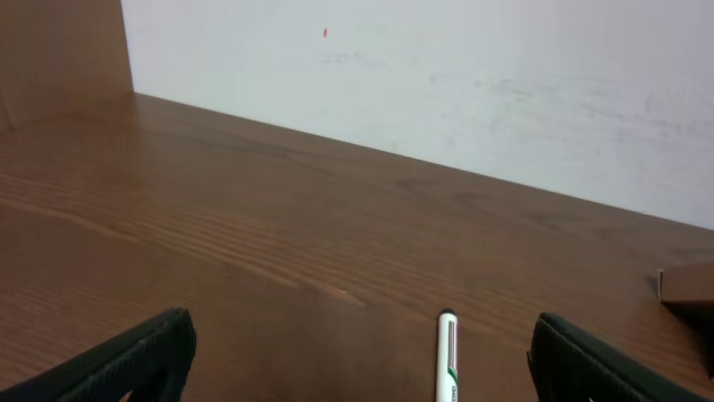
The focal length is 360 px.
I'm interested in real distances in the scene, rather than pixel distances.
Prompt: Between the point at (61, 281) and the point at (191, 346), how far is it? No need to be exact.
Response: 0.27 m

Prompt: please estimate depth for the point at (256, 285)
No need to be exact.
Response: 0.32 m

Prompt: In this photo, does the point at (261, 197) lie less than 0.59 m from the point the shot was taken from?
Response: yes

Prompt: please estimate depth for the point at (686, 203)
No need to be exact.
Response: 0.56 m

Prompt: Please tell me whether the point at (156, 145) or the point at (191, 346) is farther from the camera.
Response: the point at (156, 145)

Prompt: Check: the point at (602, 354) nearer than 0.1 m to camera?
Response: yes

Prompt: Report the point-to-point distance between the point at (156, 145) and the point at (256, 285). No need to be exact.
Response: 0.31 m

Prompt: how far away is the point at (261, 197) from the point at (686, 203)
No need to be exact.
Response: 0.64 m

